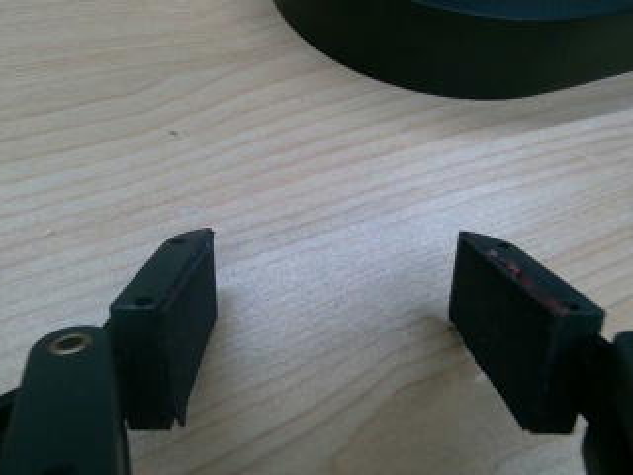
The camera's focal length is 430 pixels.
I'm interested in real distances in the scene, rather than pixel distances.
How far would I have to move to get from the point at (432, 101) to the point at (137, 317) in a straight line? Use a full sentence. Measured in 3D, the distance from the point at (432, 101) to the point at (137, 317) is 12.4 cm.
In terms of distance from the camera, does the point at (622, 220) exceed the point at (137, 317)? Yep.
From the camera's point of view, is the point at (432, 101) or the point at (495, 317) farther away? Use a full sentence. Of the point at (495, 317) and the point at (432, 101), the one with the larger depth is the point at (432, 101).
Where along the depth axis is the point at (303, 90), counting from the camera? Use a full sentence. The point at (303, 90) is at a depth of 14.7 cm.
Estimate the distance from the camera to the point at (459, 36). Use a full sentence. From the lens, the point at (459, 36) is about 13.1 cm away.
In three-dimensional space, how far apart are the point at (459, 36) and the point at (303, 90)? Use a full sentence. The actual distance between the point at (459, 36) and the point at (303, 90) is close to 5.1 cm.
